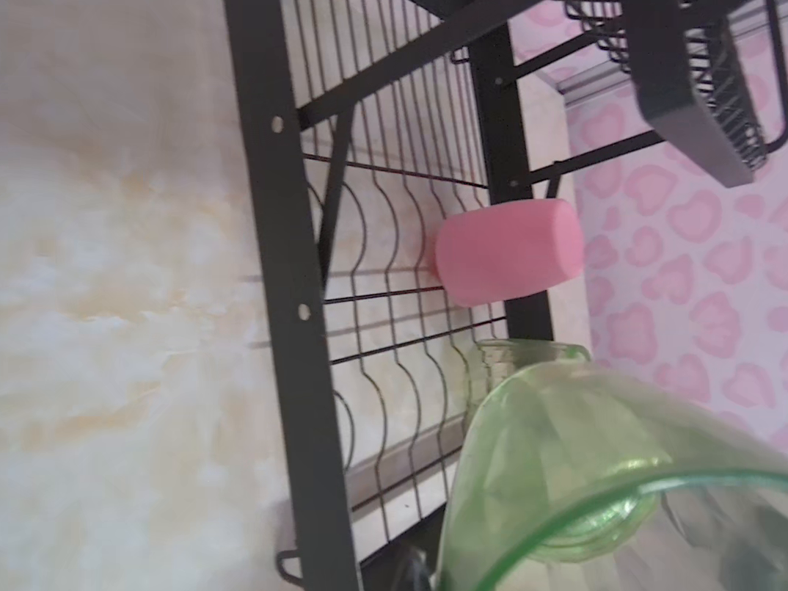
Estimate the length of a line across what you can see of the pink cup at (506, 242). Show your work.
Actual span ≈ 7.1 cm
Opposite edges: (499, 204), (518, 296)
Span in the image = √((518 − 499)² + (296 − 204)²) = 94 px
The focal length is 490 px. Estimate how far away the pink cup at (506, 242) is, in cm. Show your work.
Distance = focal length × actual span ÷ span in the image = 490 × 7.1 ÷ 94 = 37.0 cm
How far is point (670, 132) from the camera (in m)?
0.186
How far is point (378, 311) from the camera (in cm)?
36.8
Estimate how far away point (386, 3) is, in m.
0.425
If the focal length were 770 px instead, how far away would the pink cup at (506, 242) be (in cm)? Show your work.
Distance = focal length × actual span ÷ span in the image = 770 × 7.1 ÷ 94 = 58.2 cm
